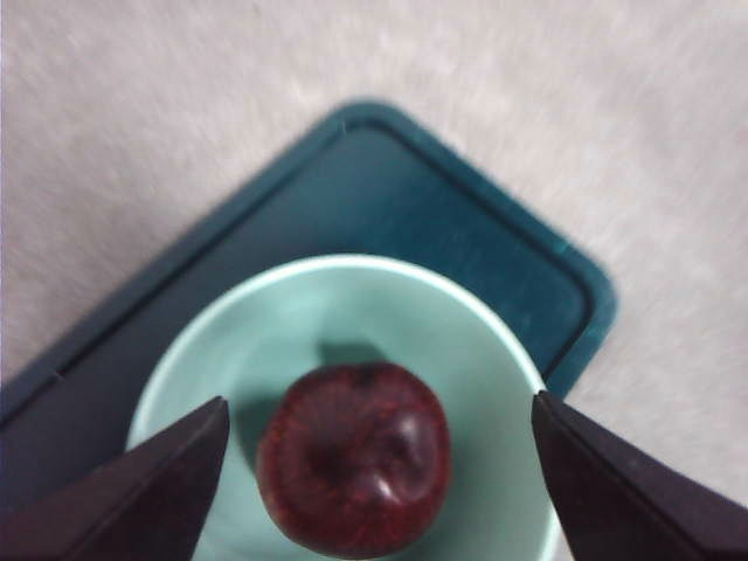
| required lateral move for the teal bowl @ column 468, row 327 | right |
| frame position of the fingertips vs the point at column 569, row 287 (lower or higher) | lower |
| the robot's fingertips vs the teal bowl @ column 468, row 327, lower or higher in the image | lower |
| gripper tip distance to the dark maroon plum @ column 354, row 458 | 3.3 cm |
